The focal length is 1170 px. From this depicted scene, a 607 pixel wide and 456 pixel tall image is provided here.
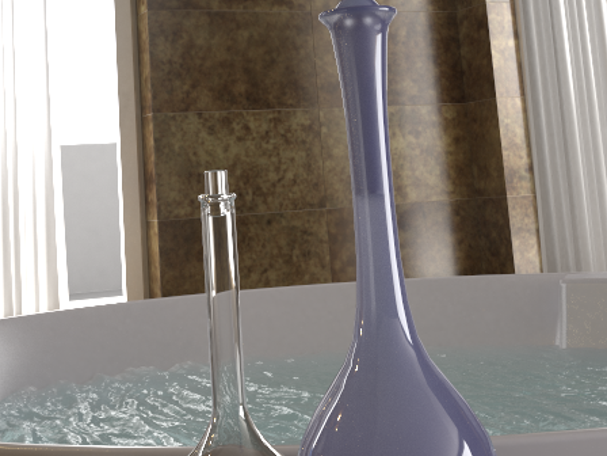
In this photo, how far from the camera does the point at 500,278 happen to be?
2652mm

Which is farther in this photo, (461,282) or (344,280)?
(344,280)

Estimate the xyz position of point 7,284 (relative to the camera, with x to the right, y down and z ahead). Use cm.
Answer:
(-92, 17, 374)

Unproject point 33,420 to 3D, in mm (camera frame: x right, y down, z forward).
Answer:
(-434, 299, 1972)

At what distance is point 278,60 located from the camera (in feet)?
13.8

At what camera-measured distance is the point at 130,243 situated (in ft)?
13.4

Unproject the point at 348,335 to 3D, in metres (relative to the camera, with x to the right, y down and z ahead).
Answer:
(0.10, 0.22, 2.65)

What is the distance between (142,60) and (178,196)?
1.59ft

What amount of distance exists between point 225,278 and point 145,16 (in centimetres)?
325

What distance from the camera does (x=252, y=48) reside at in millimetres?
4163

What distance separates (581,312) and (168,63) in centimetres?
200

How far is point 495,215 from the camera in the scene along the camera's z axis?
14.6ft

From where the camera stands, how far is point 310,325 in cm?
265

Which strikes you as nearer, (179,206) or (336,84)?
(179,206)

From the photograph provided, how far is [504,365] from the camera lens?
89.6 inches

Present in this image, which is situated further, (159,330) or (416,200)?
(416,200)

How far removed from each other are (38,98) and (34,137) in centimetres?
13

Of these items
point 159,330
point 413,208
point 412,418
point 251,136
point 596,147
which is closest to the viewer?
point 412,418

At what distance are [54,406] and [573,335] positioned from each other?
1.03 metres

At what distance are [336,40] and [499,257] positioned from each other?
3749 mm

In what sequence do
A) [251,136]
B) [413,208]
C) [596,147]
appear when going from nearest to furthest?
[596,147]
[251,136]
[413,208]

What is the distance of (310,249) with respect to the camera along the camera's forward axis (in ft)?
14.0

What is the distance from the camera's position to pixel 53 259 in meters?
3.79
